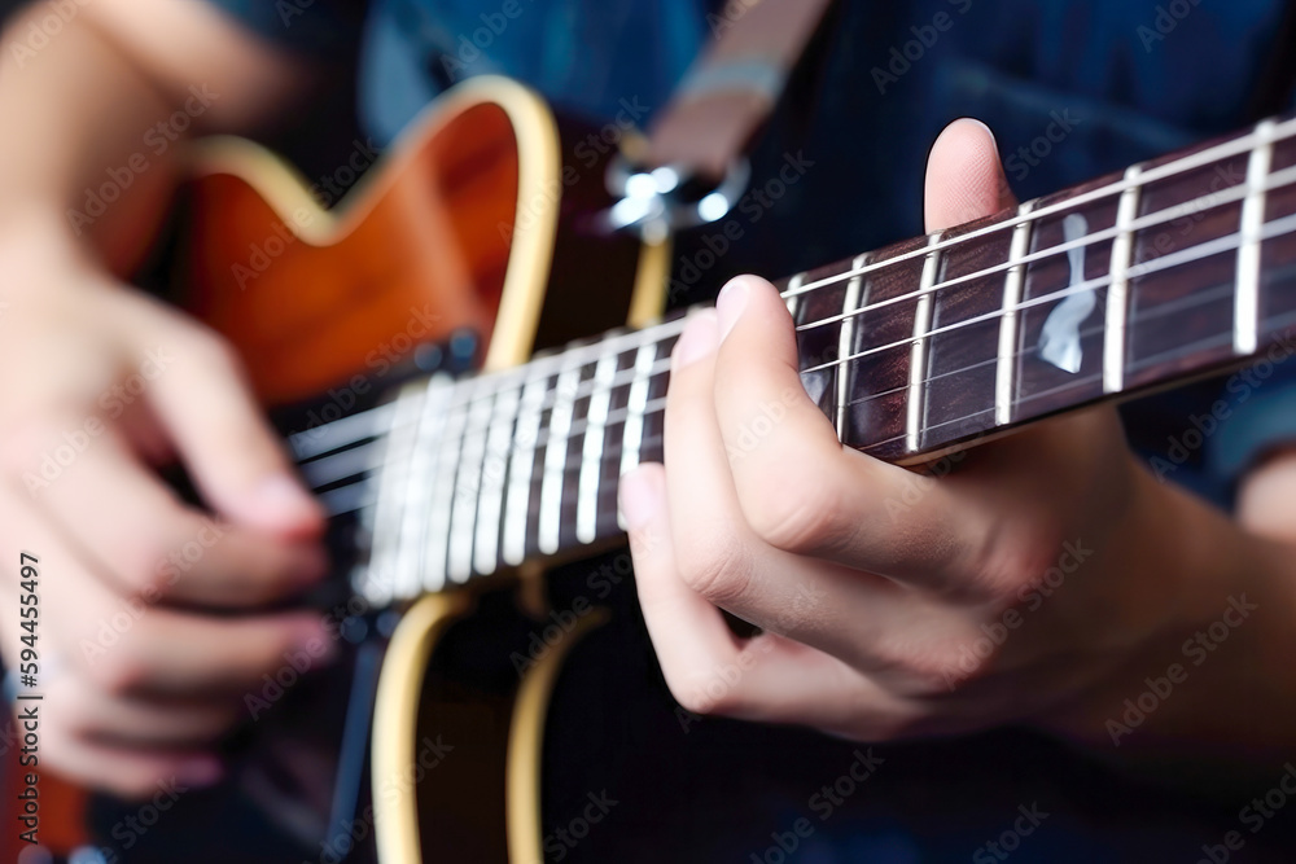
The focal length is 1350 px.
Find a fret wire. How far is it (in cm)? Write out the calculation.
Location: (1252, 242)
Opposite edges: (1242, 354), (1265, 121)
Span in the image = √((1265 − 1242)² + (354 − 121)²) = 234 px
Physical span ≈ 4.6 cm
Depth = focal length × physical span ÷ span in the image = 1350 × 4.6 ÷ 234 = 26.5 cm
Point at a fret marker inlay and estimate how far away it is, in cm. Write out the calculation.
Location: (1071, 307)
Opposite edges: (1062, 369), (1081, 215)
Span in the image = √((1081 − 1062)² + (369 − 215)²) = 155 px
Physical span ≈ 3.3 cm
Depth = focal length × physical span ÷ span in the image = 1350 × 3.3 ÷ 155 = 28.7 cm
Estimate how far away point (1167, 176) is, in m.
0.28
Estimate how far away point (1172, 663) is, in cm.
39.6
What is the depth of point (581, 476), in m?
0.40
